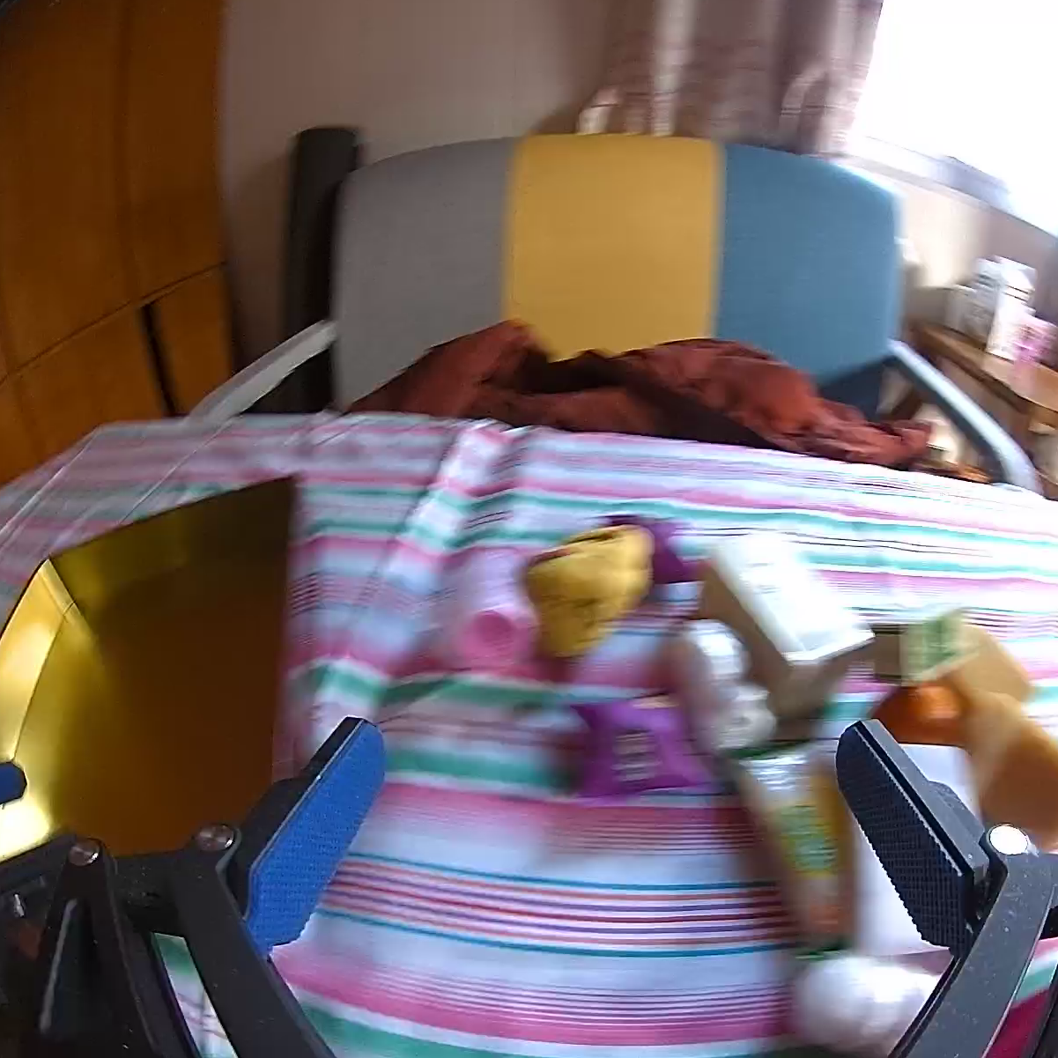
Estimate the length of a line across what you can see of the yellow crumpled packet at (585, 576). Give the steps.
Actual size: about 5.3 cm
Edge pixels: (565, 541), (614, 627)
Size in pixels = sqrt((614 - 565)^2 + (627 - 541)^2) = 99 px
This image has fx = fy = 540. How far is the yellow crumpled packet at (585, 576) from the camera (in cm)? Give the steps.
Distance = focal length * actual size / size in pixels = 540 * 5.3 / 99 = 28.9 cm
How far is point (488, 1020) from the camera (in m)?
0.146
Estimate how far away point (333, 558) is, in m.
0.347
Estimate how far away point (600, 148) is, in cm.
78.5
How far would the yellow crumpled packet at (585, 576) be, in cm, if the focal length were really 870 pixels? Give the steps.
Distance = focal length * actual size / size in pixels = 870 * 5.3 / 99 = 46.6 cm
